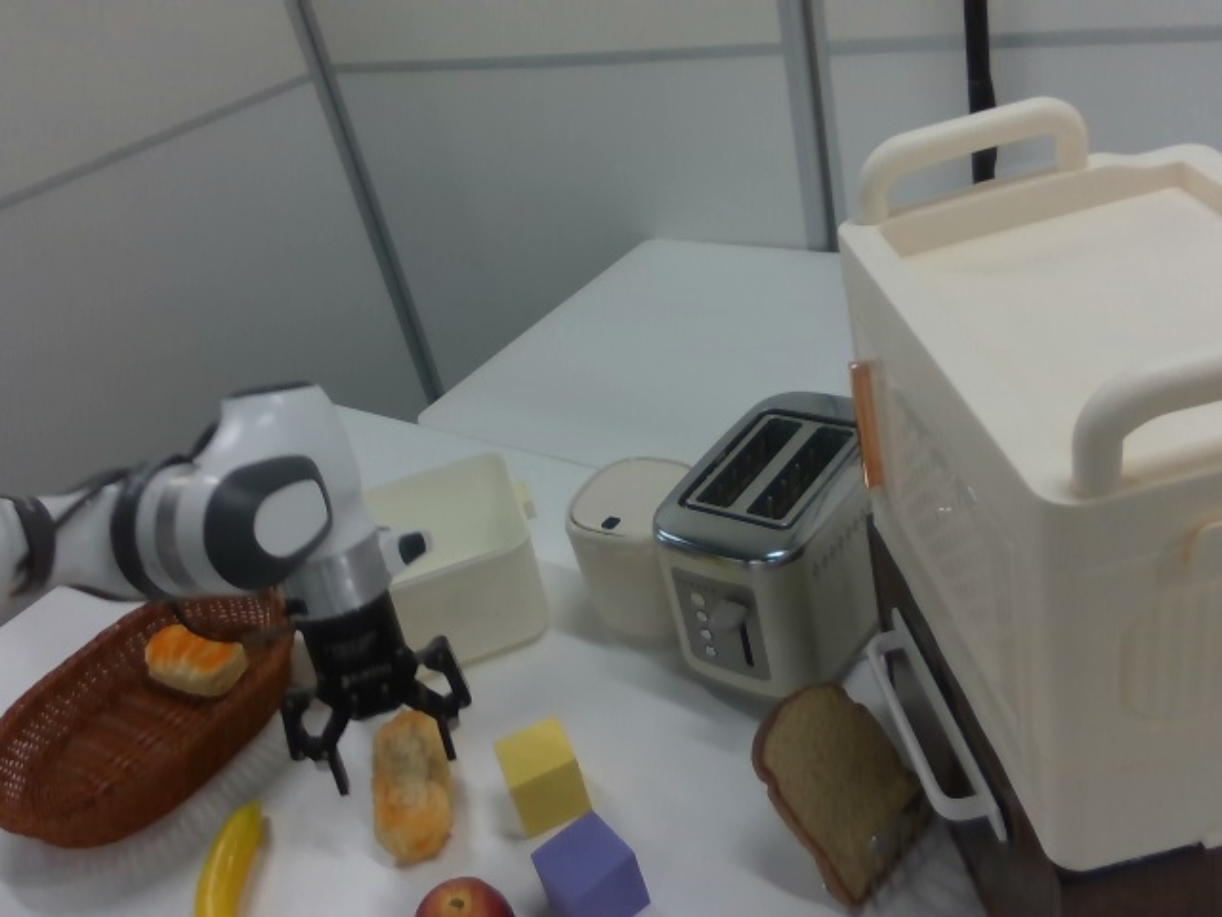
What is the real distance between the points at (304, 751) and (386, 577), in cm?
16.4
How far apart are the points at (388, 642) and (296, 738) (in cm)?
11.4
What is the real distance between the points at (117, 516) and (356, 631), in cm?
19.9
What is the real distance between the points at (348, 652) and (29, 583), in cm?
24.1
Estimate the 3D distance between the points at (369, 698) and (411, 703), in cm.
3.5
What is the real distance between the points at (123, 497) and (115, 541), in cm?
3.2
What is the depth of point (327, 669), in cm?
92.3
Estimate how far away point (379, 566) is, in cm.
92.0
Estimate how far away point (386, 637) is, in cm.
93.2
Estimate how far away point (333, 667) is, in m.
0.920
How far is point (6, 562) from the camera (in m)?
0.621
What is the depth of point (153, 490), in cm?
81.7
